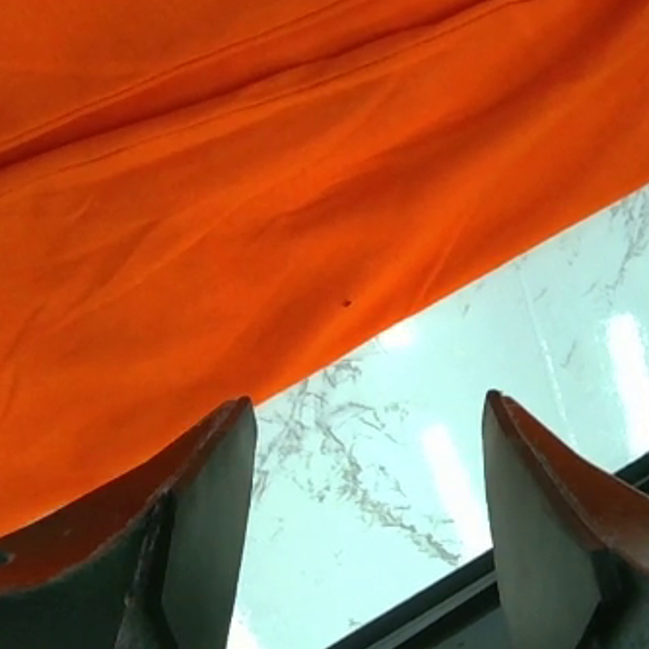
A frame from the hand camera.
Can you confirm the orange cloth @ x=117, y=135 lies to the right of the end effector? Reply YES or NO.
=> NO
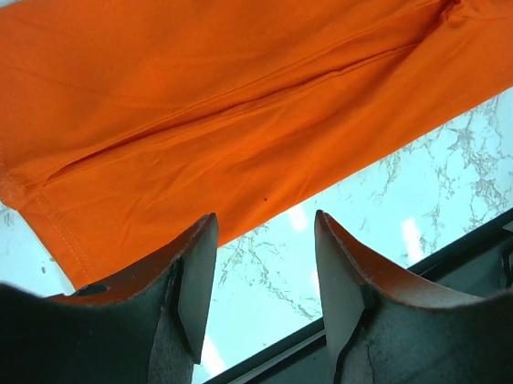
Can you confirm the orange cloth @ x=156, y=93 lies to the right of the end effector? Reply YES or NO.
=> NO
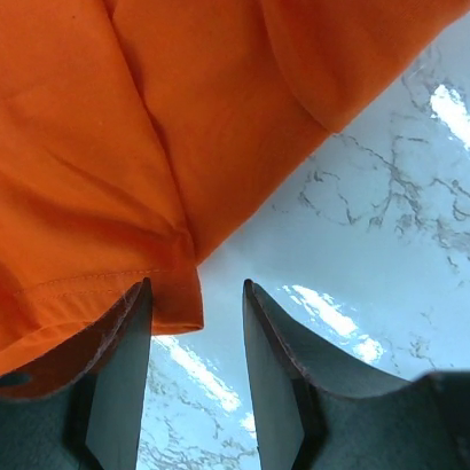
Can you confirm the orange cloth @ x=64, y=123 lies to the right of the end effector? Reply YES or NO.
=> NO
